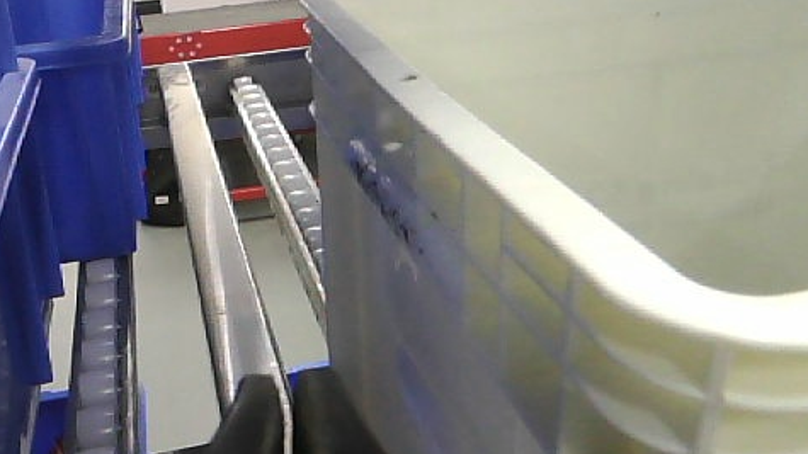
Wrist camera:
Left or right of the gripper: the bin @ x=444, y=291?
Right.

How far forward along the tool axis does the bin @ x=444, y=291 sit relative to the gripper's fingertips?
105 millimetres.

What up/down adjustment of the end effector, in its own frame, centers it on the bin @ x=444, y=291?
31 millimetres down.

